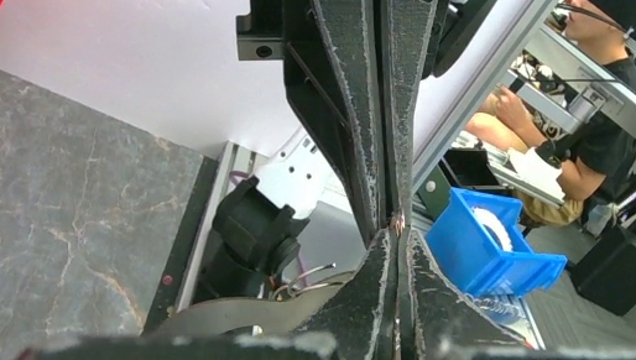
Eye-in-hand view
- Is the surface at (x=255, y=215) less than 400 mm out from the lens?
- nope
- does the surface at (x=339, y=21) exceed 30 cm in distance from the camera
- nope
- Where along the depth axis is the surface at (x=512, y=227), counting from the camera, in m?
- 0.98 m
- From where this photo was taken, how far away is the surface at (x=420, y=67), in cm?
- 16 cm
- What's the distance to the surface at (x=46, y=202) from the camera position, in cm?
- 62 cm
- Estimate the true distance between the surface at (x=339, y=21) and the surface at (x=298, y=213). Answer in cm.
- 40 cm
